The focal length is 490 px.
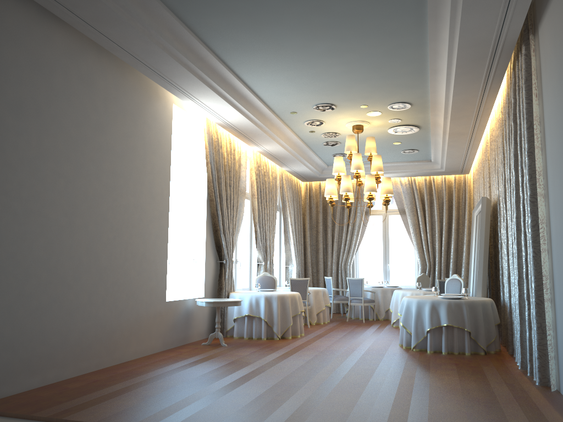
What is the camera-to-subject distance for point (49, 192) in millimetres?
5505

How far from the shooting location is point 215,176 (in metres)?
9.39

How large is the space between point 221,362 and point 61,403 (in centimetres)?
245

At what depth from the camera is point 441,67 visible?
7.15 meters

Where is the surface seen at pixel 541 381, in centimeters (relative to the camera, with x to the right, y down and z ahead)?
(295, 194, 554)

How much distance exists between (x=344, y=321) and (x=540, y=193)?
746cm

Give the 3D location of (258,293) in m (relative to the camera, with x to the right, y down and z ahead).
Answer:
(-0.45, 1.58, 9.40)

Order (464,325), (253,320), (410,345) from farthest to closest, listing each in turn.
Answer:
(253,320)
(410,345)
(464,325)

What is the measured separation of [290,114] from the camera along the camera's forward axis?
955 cm

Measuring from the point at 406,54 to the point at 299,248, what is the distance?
860 centimetres

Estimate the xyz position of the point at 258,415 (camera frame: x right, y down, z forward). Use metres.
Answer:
(-0.20, 1.81, 4.32)

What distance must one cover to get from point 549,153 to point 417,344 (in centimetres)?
384

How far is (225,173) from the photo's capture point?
32.5 ft

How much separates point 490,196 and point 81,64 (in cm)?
800

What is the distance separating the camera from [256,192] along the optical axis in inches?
451

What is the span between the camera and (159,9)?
565 centimetres

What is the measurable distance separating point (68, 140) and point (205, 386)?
329cm

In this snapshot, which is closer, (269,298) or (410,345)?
(410,345)

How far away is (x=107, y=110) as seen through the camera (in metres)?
6.54

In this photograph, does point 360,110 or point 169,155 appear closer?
point 169,155

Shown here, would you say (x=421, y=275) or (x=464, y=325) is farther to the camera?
(x=421, y=275)

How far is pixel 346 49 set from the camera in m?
6.73

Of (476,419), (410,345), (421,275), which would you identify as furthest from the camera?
(421,275)
